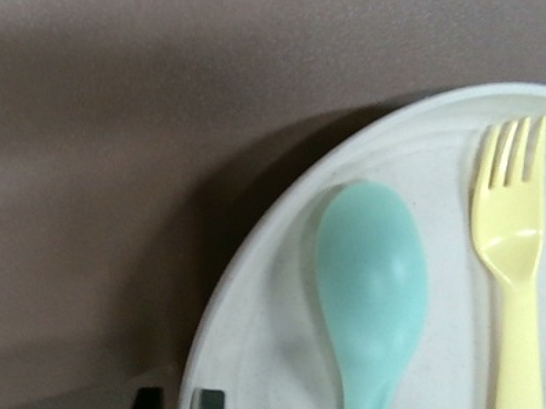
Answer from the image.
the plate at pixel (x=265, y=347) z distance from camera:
16.8 centimeters
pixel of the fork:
(x=513, y=321)
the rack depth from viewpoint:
not in this picture
